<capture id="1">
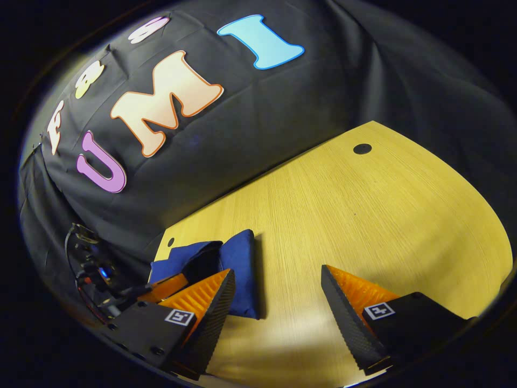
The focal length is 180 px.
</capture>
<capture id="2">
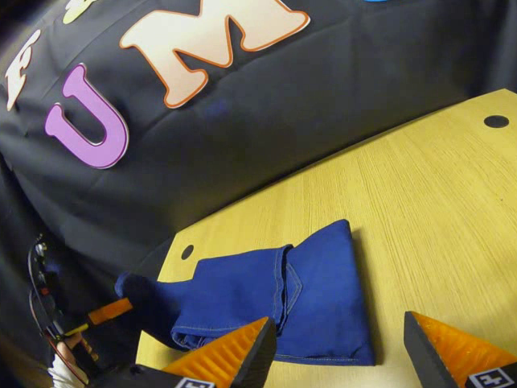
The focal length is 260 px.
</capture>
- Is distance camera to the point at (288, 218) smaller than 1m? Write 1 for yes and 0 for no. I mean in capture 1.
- 1
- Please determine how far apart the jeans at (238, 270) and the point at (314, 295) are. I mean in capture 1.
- 0.172m.
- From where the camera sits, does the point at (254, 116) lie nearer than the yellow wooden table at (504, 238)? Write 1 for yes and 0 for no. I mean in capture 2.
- 0
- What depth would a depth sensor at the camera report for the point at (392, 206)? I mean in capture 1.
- 0.249m.
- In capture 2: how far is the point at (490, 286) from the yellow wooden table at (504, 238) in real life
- 0.077m.
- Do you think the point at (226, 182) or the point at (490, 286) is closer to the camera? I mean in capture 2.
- The point at (490, 286).
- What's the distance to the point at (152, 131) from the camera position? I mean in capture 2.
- 0.584m.
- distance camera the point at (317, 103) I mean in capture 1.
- 0.437m.
